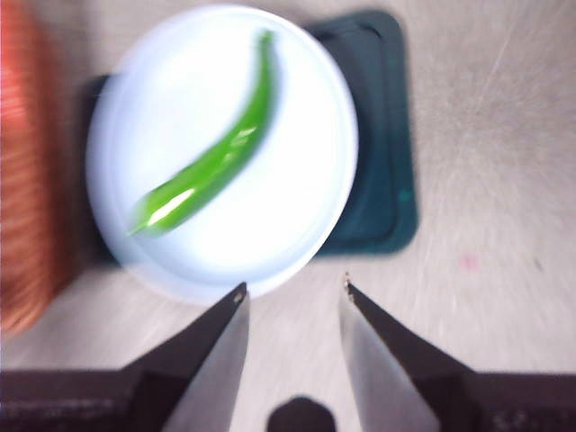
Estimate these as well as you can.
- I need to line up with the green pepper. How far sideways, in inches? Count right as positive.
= -2.2
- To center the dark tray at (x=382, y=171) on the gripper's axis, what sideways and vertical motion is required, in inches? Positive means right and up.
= [2.1, 0.2]
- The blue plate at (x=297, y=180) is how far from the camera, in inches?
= 10.7
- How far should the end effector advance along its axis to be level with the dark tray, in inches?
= 5.7
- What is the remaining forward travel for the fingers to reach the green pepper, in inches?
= 6.0
